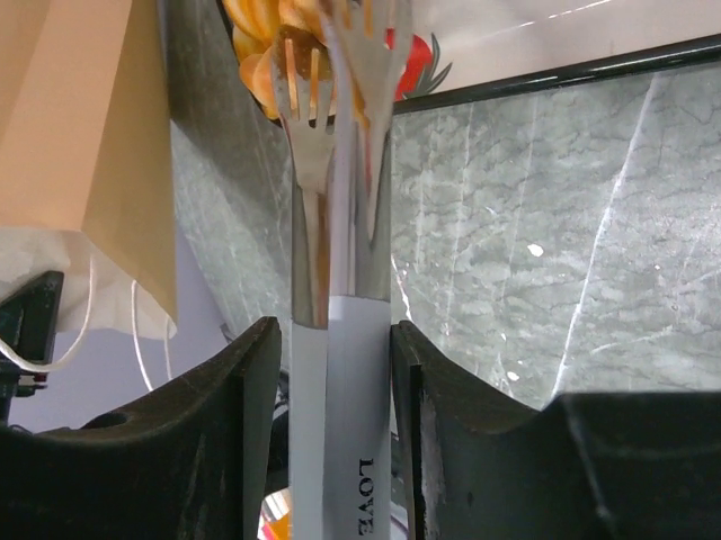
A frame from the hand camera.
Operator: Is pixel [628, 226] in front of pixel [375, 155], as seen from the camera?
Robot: no
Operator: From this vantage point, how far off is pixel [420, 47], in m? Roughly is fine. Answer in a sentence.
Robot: It's roughly 0.23 m from the lens.
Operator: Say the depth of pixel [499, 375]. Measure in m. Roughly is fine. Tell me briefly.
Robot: 0.31 m.
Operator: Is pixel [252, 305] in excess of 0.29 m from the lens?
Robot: yes
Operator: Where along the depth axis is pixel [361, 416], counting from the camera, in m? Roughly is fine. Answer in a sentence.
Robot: Its depth is about 0.13 m.
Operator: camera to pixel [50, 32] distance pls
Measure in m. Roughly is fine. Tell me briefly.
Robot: About 0.32 m.
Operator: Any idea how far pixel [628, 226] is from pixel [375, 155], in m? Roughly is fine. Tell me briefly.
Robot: Just about 0.12 m.
